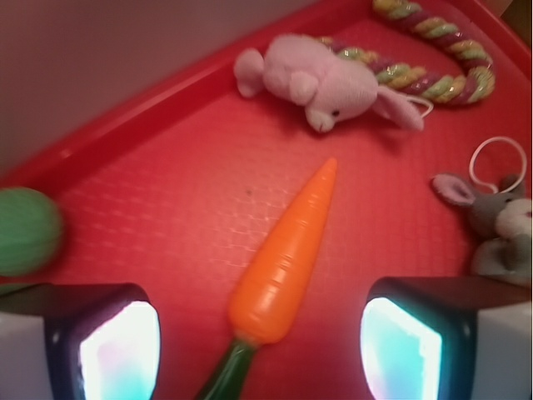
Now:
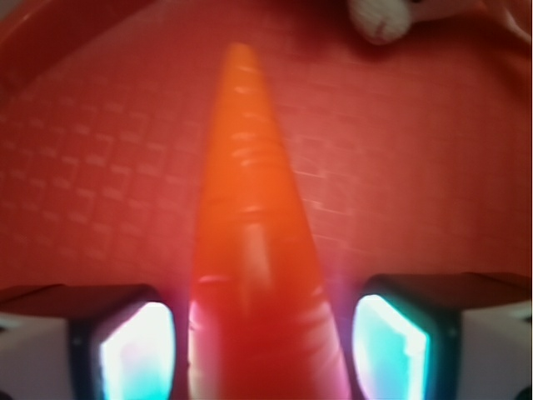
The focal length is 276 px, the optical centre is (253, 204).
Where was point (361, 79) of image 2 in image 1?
[313, 148]
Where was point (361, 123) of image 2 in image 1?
[315, 169]
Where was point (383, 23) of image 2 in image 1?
[321, 125]
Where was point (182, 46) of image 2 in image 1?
[224, 132]
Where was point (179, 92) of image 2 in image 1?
[226, 156]
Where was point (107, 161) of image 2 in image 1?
[191, 191]
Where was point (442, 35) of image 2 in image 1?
[352, 124]
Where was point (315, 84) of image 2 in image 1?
[292, 152]
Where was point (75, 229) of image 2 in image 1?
[176, 227]
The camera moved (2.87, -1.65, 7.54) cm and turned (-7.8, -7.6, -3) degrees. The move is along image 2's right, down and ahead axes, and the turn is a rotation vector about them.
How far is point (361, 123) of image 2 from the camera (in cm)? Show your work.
Match in image 1: (315, 169)
Lens distortion: small
Corrected for the turn = (315, 169) rotated by (7.8, 7.6, 3) degrees = (360, 132)
Parallax in y = 132 - 123 = 9 px, too small to triangulate
Depth ~ 7.5 cm
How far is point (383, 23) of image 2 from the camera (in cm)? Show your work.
Match in image 1: (321, 125)
Lens distortion: too large to triangulate
Depth ~ 6.7 cm
